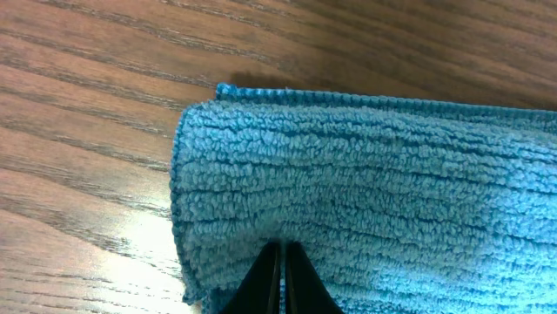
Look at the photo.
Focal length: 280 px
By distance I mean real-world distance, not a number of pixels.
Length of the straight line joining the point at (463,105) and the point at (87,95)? 12.6 cm
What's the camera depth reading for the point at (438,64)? 9.9 cm
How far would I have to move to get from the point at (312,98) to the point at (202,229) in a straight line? 5.6 cm
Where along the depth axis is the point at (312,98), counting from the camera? 9.2 cm
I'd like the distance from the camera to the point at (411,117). 9.3 cm
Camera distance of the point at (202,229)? 9.2 cm
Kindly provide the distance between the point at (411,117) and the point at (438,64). 2.4 cm
